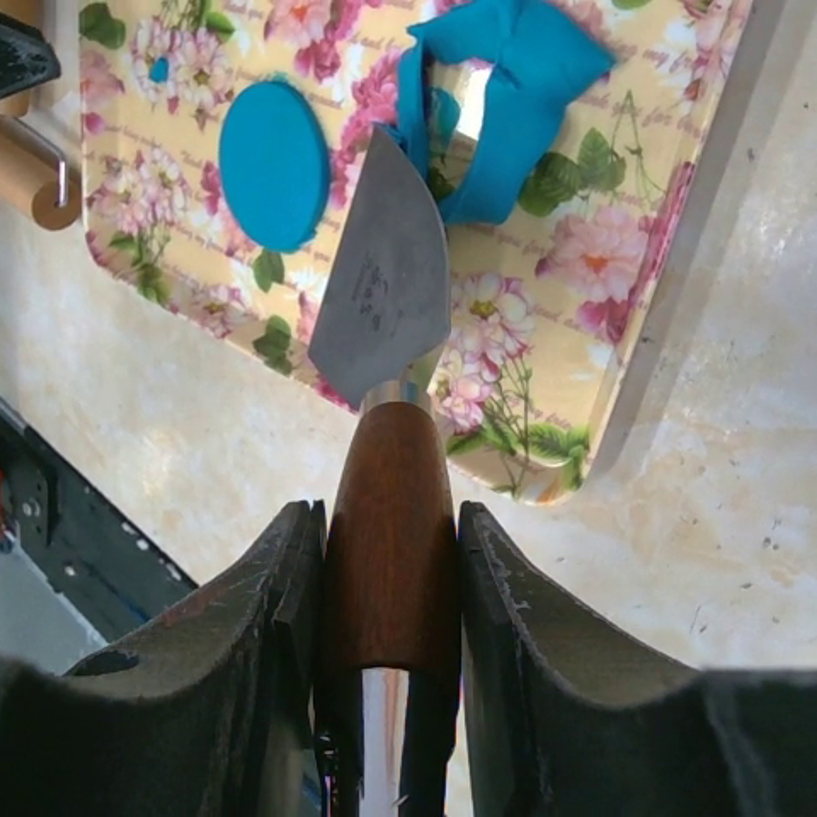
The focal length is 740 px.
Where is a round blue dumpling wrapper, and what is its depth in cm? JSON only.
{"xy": [273, 140], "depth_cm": 29.6}
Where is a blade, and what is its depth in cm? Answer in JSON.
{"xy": [382, 324], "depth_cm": 24.9}
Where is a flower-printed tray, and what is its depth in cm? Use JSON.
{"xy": [557, 271], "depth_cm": 24.2}
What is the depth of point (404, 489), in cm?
13.4
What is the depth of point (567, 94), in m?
0.22
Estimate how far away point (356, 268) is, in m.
0.26
